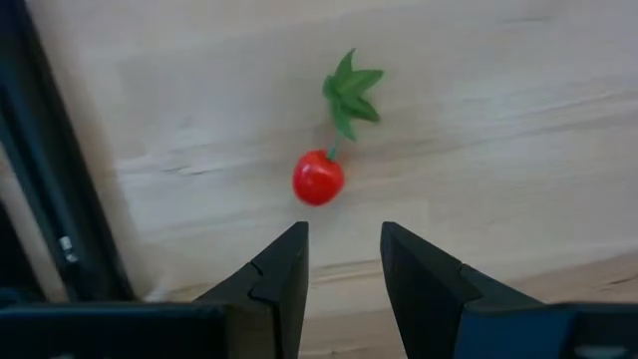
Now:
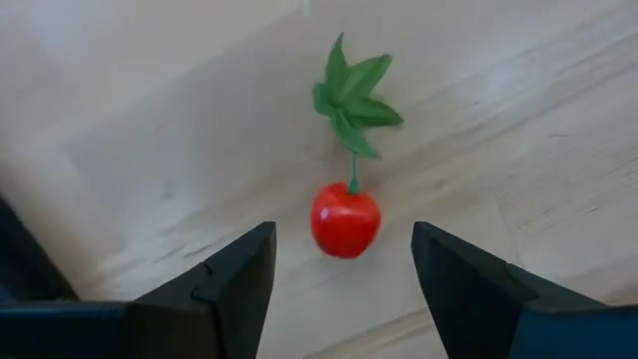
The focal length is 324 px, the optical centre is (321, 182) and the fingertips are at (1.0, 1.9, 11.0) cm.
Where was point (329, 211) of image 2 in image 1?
[310, 168]
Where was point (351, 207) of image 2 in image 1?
[326, 169]
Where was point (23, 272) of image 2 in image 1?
[59, 149]
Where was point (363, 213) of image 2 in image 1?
[333, 176]
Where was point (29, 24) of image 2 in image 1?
out of view
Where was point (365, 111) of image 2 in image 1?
[355, 105]
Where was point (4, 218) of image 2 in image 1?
[54, 103]
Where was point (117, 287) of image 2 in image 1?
[126, 183]
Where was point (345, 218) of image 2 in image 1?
[320, 176]
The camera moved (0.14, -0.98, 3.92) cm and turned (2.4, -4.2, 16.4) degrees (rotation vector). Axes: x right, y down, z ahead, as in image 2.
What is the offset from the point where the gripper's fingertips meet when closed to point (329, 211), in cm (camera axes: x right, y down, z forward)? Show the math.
Same point in image 1: (310, 168)
Lens distortion: small
Corrected for the turn = (310, 168) rotated by (-2.4, 4.2, -16.4) degrees = (332, 182)
Shift in y = 182 - 211 = -29 px
Pixels from centre = 182 - 182 = 0 px
Depth = (focal length * move down - pixels from centre * move ahead) / shift = (324 * (-0.98) - 0 * 3.92) / (-29) = (-317.52 - 0) / (-29) = -317.52 / (-29) = 10.9 cm
Right of the camera = (x - centre x) * depth / focal length = (329 - 321) * 10.9 / 324 = 0.3 cm
Down from the camera = (y - centre y) * depth / focal length = (211 - 182) * 10.9 / 324 = 1.0 cm
From the fingertips = (right, down, depth) - fingertips = (0.3, 1.0, 10.9) - (1.0, 1.9, 11.0) = (-0.7, -0.9, -0.1) cm
Between the fingers? yes
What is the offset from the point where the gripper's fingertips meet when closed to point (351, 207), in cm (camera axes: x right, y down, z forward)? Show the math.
Same point in image 1: (326, 169)
Lens distortion: small
Corrected for the turn = (326, 169) rotated by (-2.4, 4.2, -16.4) degrees = (348, 178)
Shift in y = 178 - 207 = -29 px
Pixels from centre = 178 - 182 = -4 px
Depth = (focal length * move down - pixels from centre * move ahead) / shift = (324 * (-0.98) - (-4) * 3.92) / (-29) = (-317.52 - (-15.68)) / (-29) = -301.84 / (-29) = 10.4 cm
Right of the camera = (x - centre x) * depth / focal length = (351 - 321) * 10.4 / 324 = 1.0 cm
Down from the camera = (y - centre y) * depth / focal length = (207 - 182) * 10.4 / 324 = 0.8 cm
From the fingertips = (right, down, depth) - fingertips = (1.0, 0.8, 10.4) - (1.0, 1.9, 11.0) = (0.0, -1.1, -0.6) cm
Between the fingers? maybe
